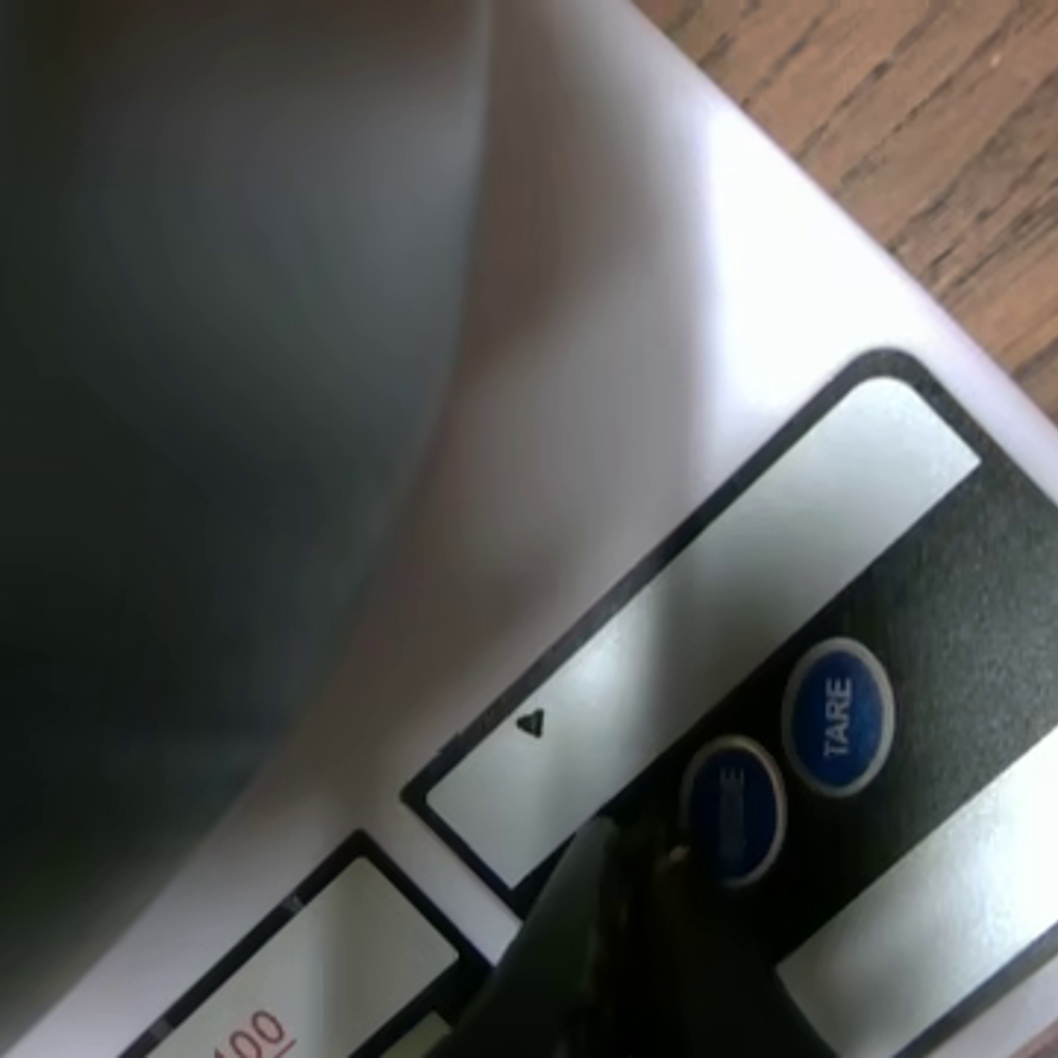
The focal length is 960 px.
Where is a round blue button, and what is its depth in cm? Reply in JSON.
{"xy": [839, 695], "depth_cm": 9.4}
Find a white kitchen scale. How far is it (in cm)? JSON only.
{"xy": [747, 471], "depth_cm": 9.4}
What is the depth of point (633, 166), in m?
0.096
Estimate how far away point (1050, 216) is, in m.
0.109
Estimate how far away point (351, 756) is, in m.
0.101
